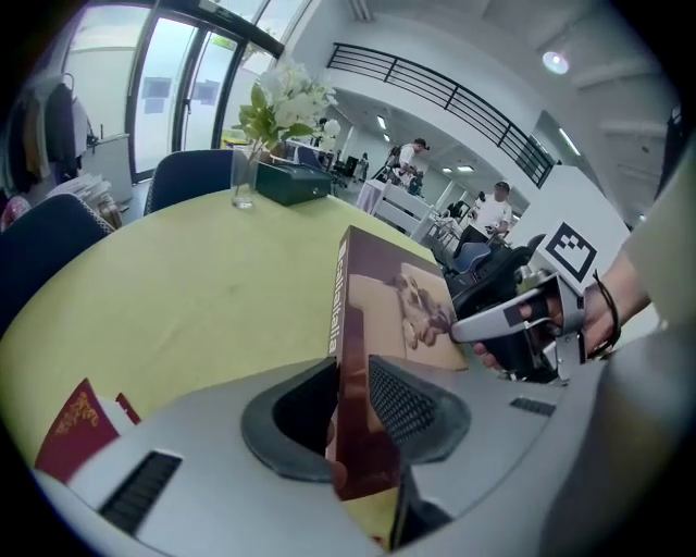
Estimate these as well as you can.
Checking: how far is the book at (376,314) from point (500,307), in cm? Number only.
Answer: 12.6
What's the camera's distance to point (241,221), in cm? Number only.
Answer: 29.1
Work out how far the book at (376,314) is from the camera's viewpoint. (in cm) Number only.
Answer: 12.7
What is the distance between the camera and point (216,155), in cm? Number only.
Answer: 32.8
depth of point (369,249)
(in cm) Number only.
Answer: 15.3
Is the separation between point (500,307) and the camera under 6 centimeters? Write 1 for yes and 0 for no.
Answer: 0
